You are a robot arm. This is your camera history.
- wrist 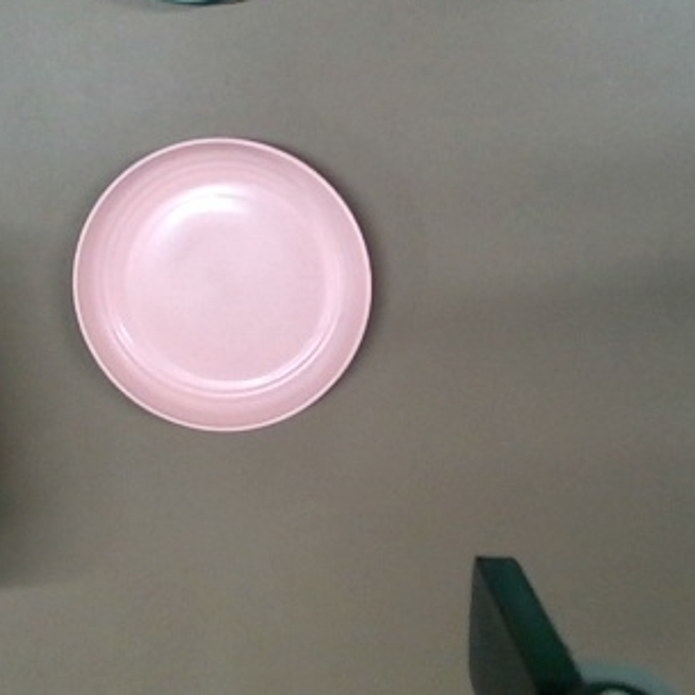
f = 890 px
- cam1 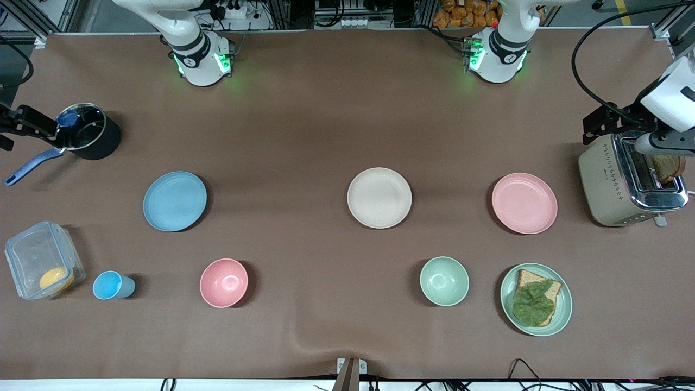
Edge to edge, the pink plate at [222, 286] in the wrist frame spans twenty centimetres.
